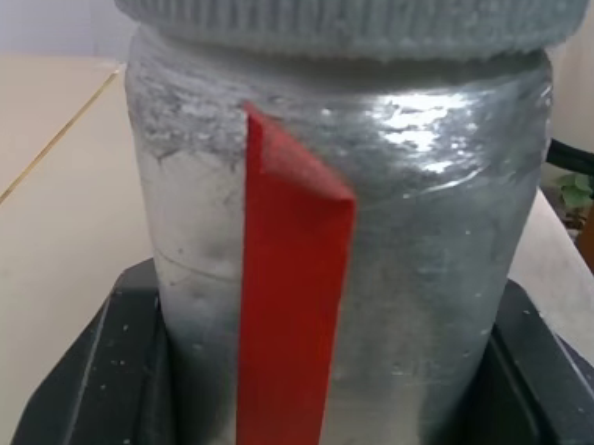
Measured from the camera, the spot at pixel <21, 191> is 43.6 cm away.
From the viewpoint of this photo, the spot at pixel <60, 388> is 6.3 cm away.
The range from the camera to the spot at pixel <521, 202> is 6.5 cm.
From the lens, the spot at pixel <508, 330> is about 7.4 cm away.
